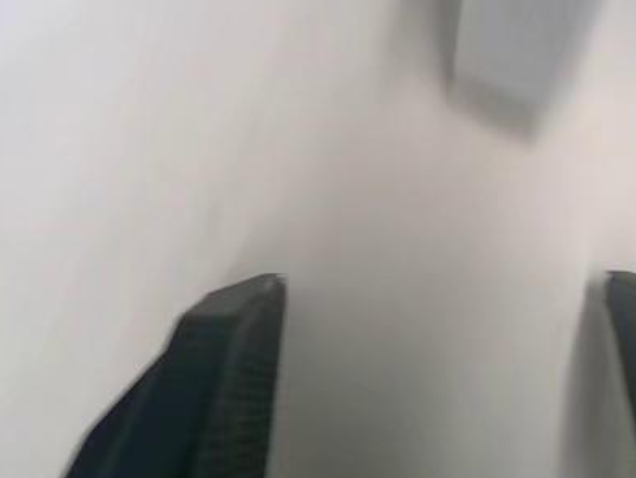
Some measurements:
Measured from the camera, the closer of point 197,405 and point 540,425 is point 197,405.
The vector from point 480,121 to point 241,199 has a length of 1.8 inches.
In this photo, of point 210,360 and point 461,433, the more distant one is point 461,433.
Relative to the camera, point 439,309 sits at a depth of 4.0 inches.
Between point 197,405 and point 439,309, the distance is 1.8 inches.
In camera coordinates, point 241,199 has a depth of 4.4 inches.
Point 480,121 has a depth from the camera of 4.5 inches.
